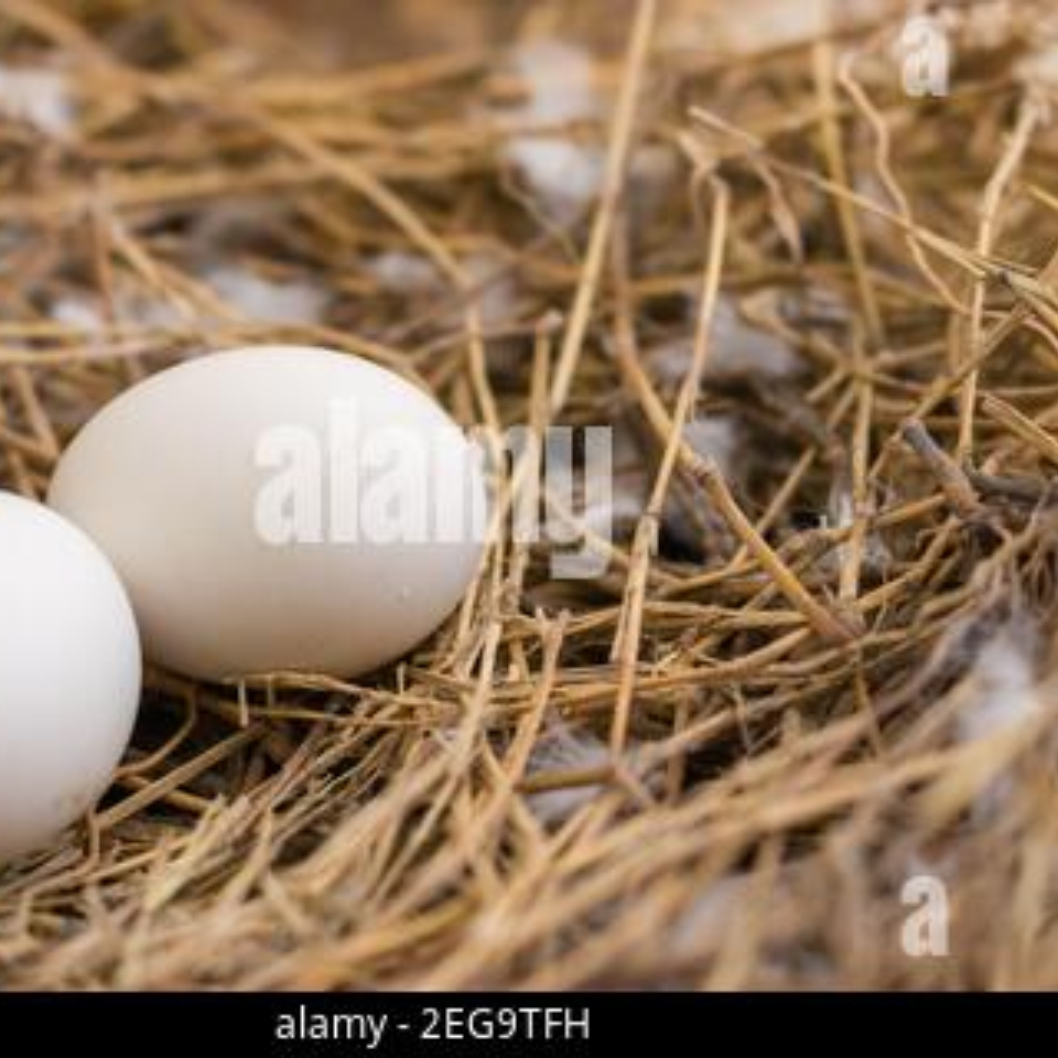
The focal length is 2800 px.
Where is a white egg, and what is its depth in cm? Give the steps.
Pixel: (279, 510)
Opposite edges: (51, 487), (481, 533)
Size in pixels = √((481 − 51)² + (533 − 487)²) = 432 px
Real size ≈ 5.3 cm
Depth = focal length × real size ÷ size in pixels = 2800 × 5.3 ÷ 432 = 34.4 cm
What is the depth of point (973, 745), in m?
0.31
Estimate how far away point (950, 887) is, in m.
0.30
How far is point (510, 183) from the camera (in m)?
0.45
